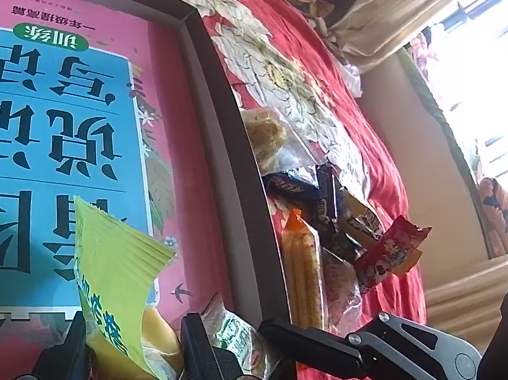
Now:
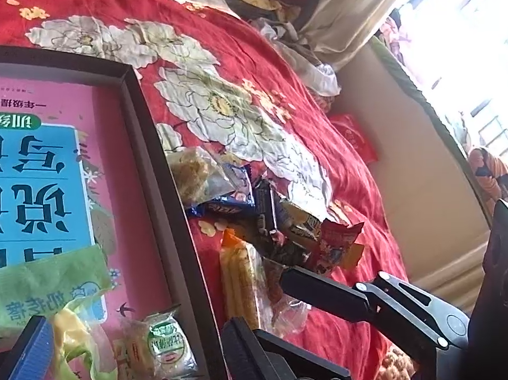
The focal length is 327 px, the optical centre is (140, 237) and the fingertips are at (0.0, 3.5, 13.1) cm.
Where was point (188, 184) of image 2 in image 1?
[262, 148]
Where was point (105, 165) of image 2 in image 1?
[163, 109]
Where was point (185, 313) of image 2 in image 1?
[249, 305]
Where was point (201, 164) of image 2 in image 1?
[278, 127]
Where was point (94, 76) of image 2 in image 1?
[152, 11]
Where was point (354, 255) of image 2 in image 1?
[409, 262]
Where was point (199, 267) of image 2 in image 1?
[277, 249]
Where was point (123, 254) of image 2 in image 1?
[182, 220]
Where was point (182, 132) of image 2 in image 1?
[241, 93]
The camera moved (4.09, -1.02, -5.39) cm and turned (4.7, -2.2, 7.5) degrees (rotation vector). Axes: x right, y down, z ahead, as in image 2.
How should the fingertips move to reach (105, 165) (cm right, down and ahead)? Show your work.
Same point in image 1: (163, 109)
Lens distortion: small
Without the rotation = (163, 109) rotated by (-4.7, 2.2, -7.5) degrees = (160, 136)
Shift in x = 160 - 105 = 55 px
Pixels from centre = 160 - 140 = 20 px
Depth = (focal length * move right - pixels from centre * move ahead) / shift = (327 * 4.09 - 20 * (-5.39)) / 55 = (1337.43 - (-107.8)) / 55 = 1445.23 / 55 = 26.3 cm
Right of the camera ≈ -2.9 cm
Down from the camera ≈ -6.0 cm
From the fingertips = (right, down, depth) - fingertips = (-2.9, -6.0, 26.3) - (0.0, 3.5, 13.1) = (-2.9, -9.5, 13.2) cm
Between the fingers? no
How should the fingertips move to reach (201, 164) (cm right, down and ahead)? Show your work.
Same point in image 1: (278, 127)
Lens distortion: too large to triangulate
Depth ≈ 24.5 cm
Right of the camera ≈ 4.7 cm
Down from the camera ≈ -5.7 cm
From the fingertips = (right, down, depth) - fingertips = (4.7, -5.7, 24.5) - (0.0, 3.5, 13.1) = (4.7, -9.2, 11.4) cm
Between the fingers? no
